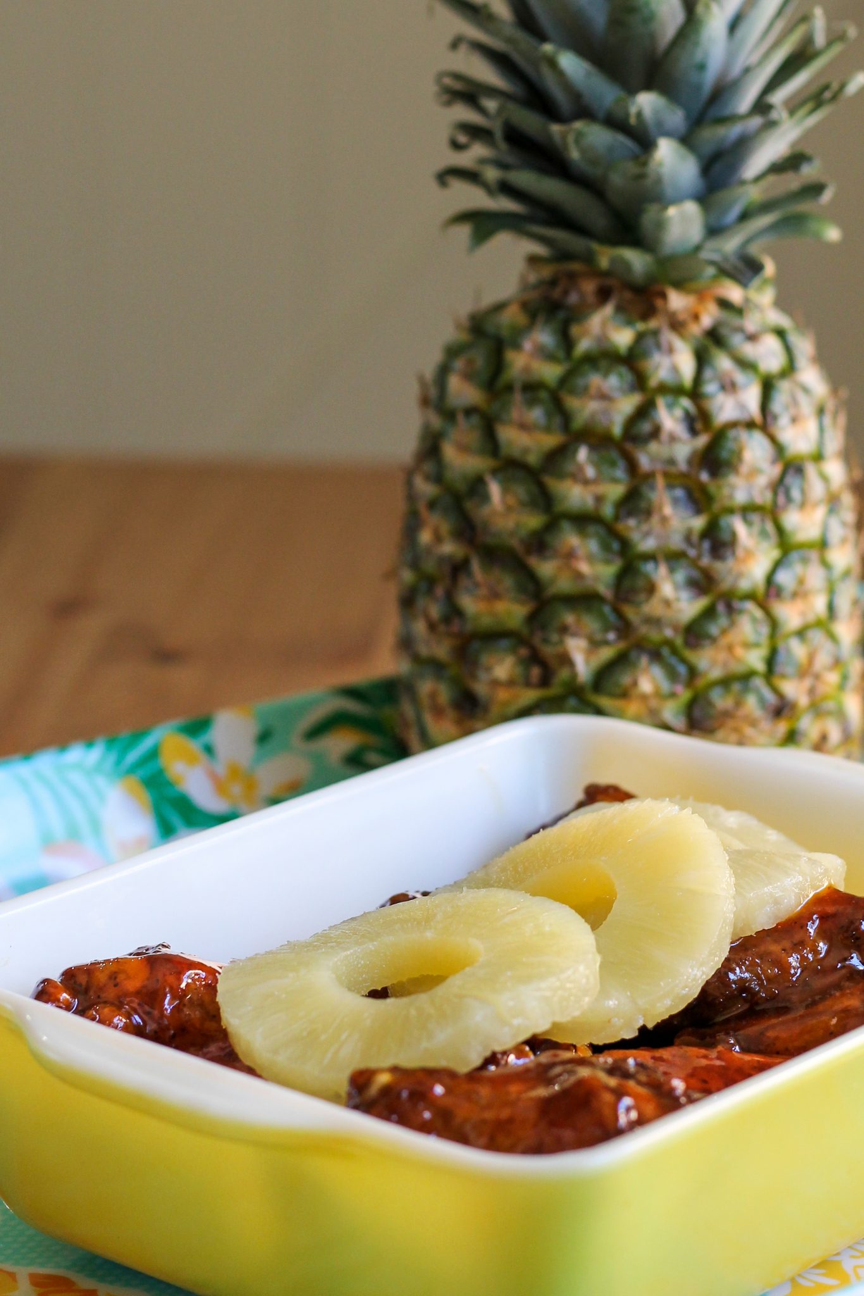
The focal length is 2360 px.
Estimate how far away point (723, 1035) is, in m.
0.562
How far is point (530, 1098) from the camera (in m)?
0.485
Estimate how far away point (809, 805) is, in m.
0.701
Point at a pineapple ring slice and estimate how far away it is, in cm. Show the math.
Position in the image: (429, 1024)
Opposite edges: (227, 1027), (595, 947)
Span in pixels = √((595 − 227)² + (1027 − 947)²) = 377 px
True span ≈ 8.3 cm
Depth = focal length × true span / span in pixels = 2360 × 8.3 / 377 = 52.0 cm
